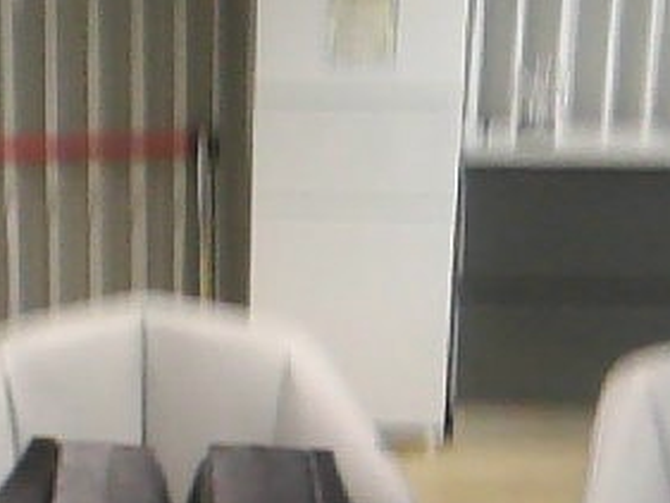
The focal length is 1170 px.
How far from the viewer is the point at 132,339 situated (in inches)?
47.39

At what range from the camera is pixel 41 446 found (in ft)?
0.353

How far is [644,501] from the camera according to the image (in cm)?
109.0

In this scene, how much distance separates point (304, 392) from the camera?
3.870ft

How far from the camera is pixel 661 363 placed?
1.185 m

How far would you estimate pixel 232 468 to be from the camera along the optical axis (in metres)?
0.107

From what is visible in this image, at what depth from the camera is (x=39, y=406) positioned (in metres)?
1.134
